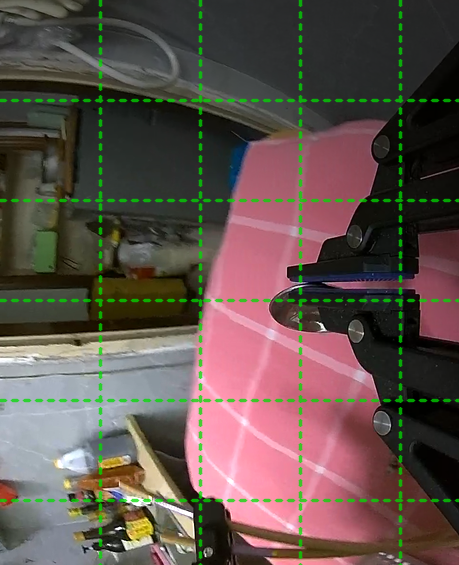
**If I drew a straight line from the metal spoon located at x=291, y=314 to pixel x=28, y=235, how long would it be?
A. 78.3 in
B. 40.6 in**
A. 78.3 in

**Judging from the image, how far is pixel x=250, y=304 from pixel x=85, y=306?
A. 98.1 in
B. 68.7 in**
B. 68.7 in

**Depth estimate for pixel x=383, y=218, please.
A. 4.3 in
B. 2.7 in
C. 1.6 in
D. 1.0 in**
B. 2.7 in

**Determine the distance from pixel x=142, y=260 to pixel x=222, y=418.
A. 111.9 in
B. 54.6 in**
B. 54.6 in

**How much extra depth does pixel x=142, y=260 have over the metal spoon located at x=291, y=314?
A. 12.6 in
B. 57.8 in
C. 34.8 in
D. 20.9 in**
B. 57.8 in

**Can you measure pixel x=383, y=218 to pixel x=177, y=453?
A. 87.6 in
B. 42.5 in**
B. 42.5 in

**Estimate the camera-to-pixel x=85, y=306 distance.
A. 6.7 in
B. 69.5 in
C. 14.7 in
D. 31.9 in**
B. 69.5 in

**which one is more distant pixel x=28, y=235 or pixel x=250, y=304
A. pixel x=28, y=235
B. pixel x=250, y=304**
A. pixel x=28, y=235

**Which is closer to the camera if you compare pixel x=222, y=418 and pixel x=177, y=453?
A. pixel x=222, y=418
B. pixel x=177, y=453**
A. pixel x=222, y=418

